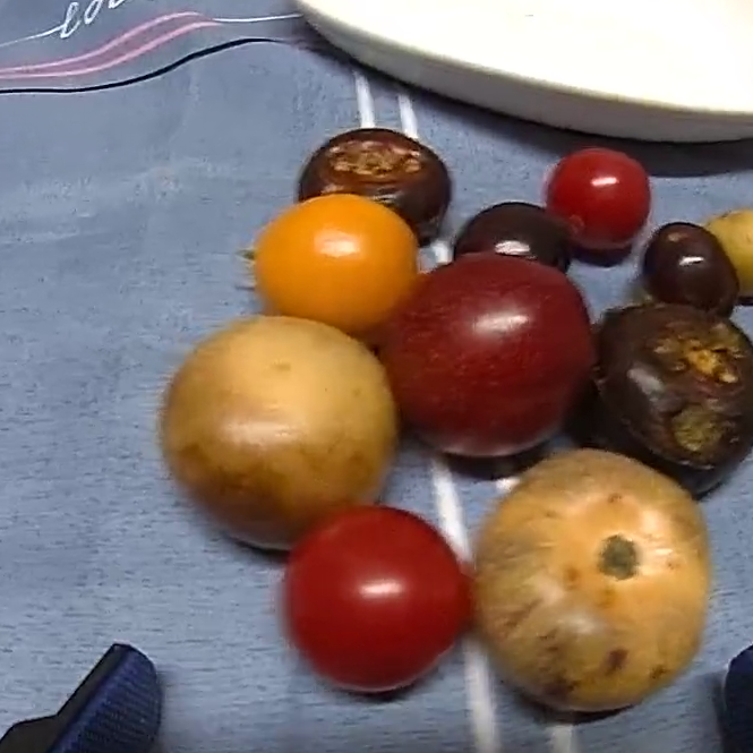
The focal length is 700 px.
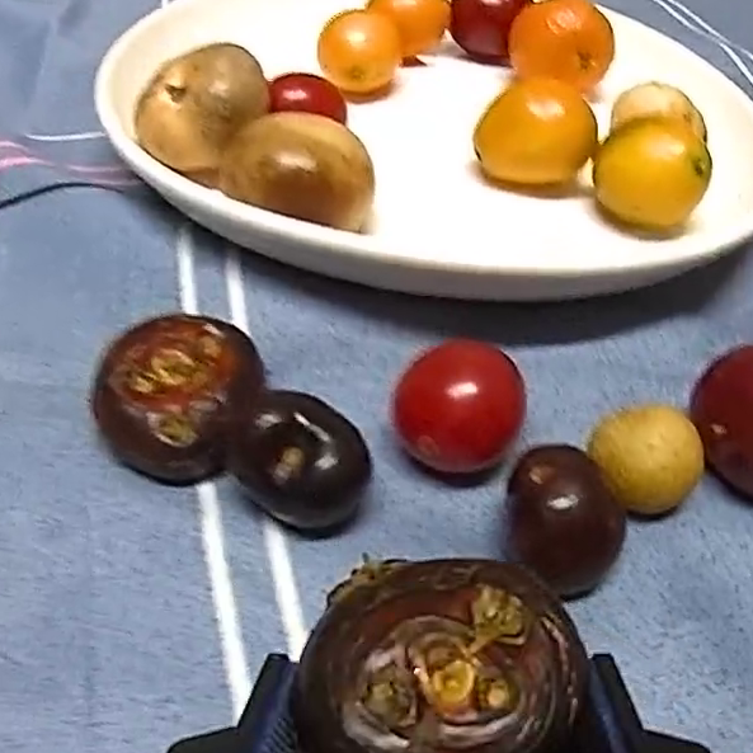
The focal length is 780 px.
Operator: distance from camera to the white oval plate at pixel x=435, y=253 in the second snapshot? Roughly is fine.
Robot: The white oval plate at pixel x=435, y=253 in the second snapshot sits about 18 cm away.
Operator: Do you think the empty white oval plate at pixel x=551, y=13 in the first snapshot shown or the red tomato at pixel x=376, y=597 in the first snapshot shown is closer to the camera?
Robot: Pretty sure it's the red tomato.
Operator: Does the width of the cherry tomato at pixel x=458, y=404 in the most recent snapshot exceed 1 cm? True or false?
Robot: True
